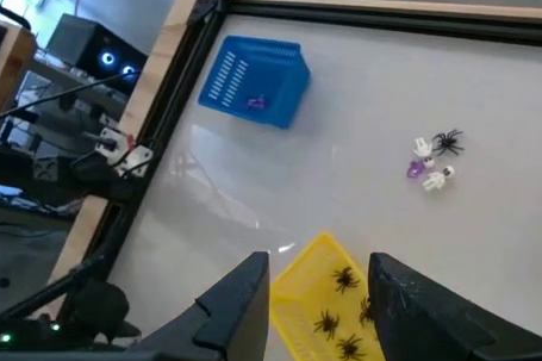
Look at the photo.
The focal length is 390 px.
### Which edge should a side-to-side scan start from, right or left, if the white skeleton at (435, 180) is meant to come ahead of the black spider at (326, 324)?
Right

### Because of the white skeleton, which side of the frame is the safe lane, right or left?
Left

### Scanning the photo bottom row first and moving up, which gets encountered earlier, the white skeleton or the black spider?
The black spider

